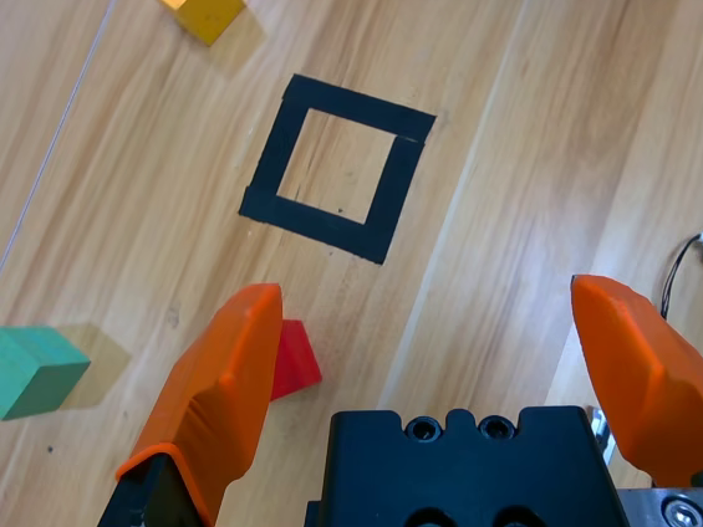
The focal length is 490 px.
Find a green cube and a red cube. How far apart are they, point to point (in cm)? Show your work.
Green cube: at (37, 368), depth ≈ 28.4 cm
Red cube: at (296, 359), depth ≈ 27.6 cm
Offset in the image plane ≈ 15.4 cm
Depth offset = 28.4 - 27.6 = 0.8 cm
Distance = sqrt(offset in the image plane^2 + depth offset^2) = sqrt(15.4^2 + 0.8^2) = 15.4 cm
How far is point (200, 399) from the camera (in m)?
0.090
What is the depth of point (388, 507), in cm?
6.7
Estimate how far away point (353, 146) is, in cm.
31.8
